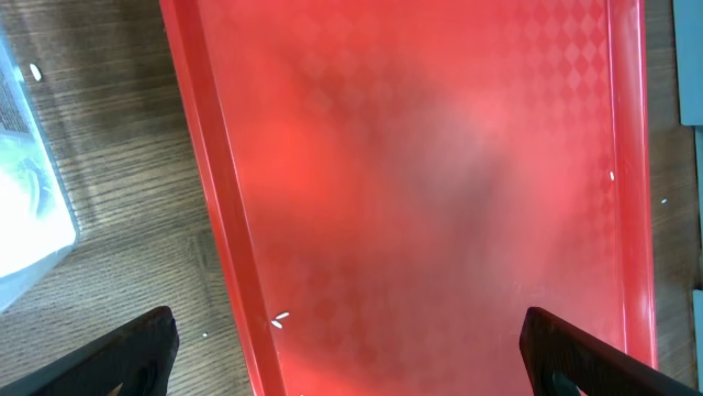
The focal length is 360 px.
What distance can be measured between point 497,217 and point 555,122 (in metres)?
0.08

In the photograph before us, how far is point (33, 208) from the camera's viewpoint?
5.54 inches

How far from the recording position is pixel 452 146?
0.21 meters

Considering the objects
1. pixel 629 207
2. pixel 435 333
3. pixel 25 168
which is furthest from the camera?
pixel 629 207

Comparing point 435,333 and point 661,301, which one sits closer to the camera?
point 435,333

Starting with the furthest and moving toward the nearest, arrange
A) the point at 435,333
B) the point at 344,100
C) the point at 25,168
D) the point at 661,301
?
the point at 661,301 → the point at 435,333 → the point at 344,100 → the point at 25,168

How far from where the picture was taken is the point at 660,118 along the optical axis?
0.29 meters

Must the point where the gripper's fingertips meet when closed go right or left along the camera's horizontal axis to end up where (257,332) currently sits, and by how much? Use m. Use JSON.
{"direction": "left", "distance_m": 0.043}

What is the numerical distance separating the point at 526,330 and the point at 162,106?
0.16 m

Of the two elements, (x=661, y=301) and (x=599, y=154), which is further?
(x=661, y=301)

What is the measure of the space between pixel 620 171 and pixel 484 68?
145 mm

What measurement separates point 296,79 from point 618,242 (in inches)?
10.76

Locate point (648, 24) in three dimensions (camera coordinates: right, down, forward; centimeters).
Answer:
(22.9, -13.5, 27.3)

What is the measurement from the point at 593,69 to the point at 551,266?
0.14 m

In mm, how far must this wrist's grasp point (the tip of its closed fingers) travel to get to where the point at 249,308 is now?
84

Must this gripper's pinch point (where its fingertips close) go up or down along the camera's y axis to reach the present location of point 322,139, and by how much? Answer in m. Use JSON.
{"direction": "up", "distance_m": 0.064}

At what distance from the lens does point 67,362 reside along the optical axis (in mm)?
64

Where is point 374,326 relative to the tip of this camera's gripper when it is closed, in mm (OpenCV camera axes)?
(13, 38, 107)

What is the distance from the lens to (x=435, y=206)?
0.21 meters

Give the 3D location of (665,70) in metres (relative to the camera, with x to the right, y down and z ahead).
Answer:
(0.253, -0.104, 0.285)

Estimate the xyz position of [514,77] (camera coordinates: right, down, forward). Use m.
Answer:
(0.103, -0.077, 0.224)

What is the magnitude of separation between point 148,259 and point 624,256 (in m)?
0.33

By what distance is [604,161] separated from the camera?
0.861 feet

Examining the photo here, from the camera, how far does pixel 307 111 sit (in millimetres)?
177

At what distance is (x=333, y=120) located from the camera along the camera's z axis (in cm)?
18.3

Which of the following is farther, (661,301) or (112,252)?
(661,301)

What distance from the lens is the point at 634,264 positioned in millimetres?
275
